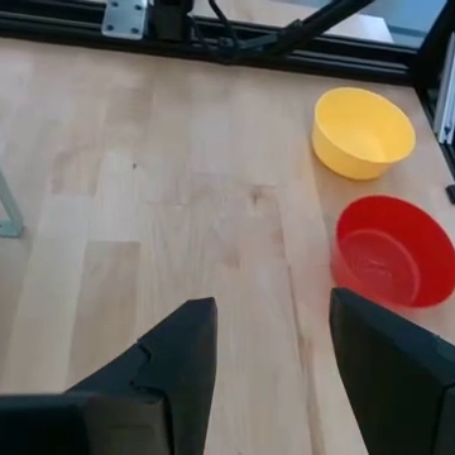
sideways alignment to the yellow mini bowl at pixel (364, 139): 15.2 cm to the right
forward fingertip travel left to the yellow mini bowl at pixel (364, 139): 41.7 cm
